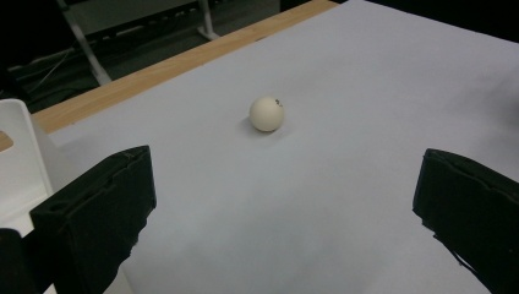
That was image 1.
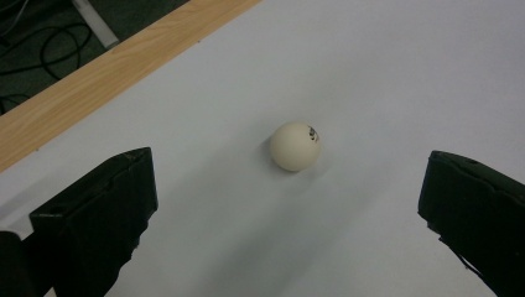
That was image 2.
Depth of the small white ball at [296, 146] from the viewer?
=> I'd estimate 20.2cm.
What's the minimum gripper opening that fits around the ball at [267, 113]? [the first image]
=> 4.0cm or so.
